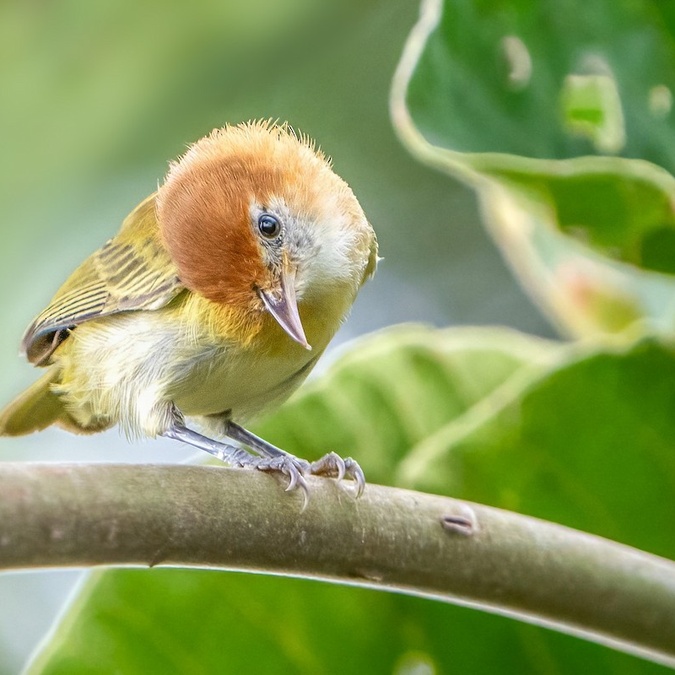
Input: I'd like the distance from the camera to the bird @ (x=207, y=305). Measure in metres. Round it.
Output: 0.27 metres
